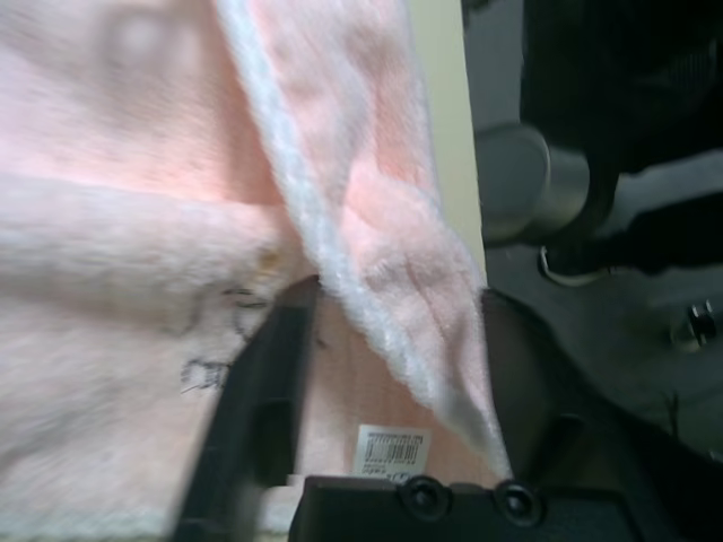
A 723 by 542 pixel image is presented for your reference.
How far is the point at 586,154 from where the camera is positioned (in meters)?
0.325

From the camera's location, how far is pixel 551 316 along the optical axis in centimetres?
99.8

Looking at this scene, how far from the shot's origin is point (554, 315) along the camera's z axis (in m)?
0.999

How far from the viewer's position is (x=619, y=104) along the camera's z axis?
31.8 centimetres

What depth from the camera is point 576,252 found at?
3.263 ft
